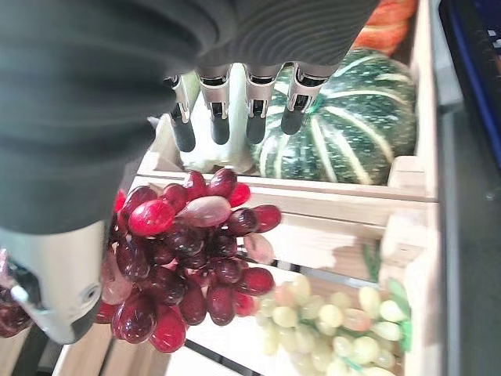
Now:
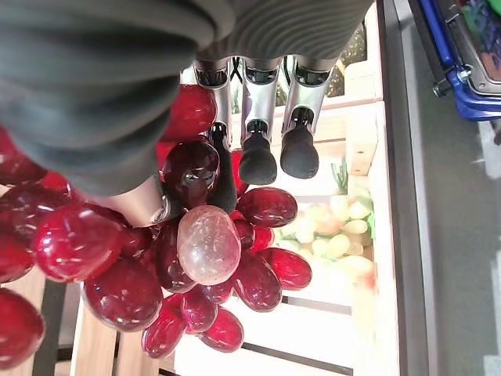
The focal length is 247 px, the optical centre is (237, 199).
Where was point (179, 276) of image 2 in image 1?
on the gripper
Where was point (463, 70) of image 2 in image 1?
out of view
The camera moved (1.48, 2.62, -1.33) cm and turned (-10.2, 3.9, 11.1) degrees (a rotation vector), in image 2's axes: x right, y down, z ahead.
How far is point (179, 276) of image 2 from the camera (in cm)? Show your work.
Match in image 1: it moves with the camera, so can't triangulate
Estimated depth ≈ 9.4 cm
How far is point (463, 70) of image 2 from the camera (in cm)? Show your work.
Match in image 1: out of view, so can't triangulate
Estimated depth ≈ 26.6 cm
